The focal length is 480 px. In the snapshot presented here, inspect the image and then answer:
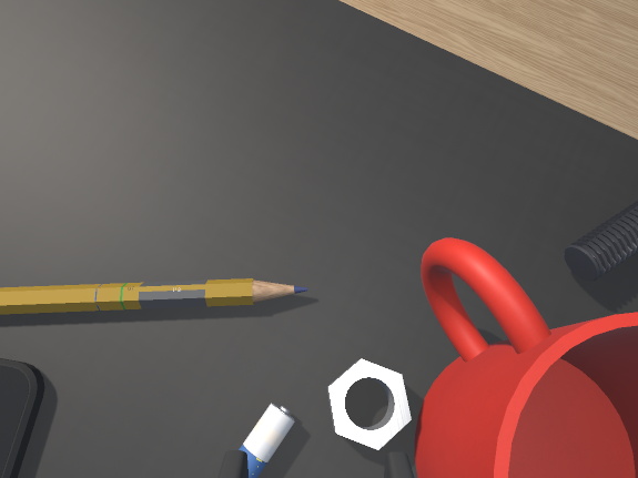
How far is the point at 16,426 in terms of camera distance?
0.16m

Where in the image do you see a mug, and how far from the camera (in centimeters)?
[567,418], 17.1 centimeters

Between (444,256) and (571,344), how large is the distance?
0.04m

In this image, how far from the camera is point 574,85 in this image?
43.36 inches

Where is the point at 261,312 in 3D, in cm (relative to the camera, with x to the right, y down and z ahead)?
(-2.2, 2.8, 18.3)

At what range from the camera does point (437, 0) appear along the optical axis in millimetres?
1164

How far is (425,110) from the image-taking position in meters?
0.21

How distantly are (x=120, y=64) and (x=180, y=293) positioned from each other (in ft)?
0.37

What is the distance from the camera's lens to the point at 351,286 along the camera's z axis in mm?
187

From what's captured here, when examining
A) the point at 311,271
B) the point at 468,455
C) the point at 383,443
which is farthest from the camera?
the point at 311,271

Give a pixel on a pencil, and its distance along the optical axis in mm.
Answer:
(121, 296), 174 mm

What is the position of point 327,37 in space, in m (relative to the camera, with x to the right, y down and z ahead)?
(0.004, -0.093, 0.221)

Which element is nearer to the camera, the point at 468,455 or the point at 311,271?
the point at 468,455

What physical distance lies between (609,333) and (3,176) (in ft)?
0.73

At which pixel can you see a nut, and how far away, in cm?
[393, 412], 16.1 cm

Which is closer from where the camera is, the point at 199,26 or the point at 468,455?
the point at 468,455

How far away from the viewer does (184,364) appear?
17.7 cm

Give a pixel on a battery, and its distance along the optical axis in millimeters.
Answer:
[263,441], 160 millimeters

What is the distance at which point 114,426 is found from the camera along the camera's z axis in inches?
6.69

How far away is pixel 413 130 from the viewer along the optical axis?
0.21 meters

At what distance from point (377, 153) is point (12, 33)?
0.573 feet
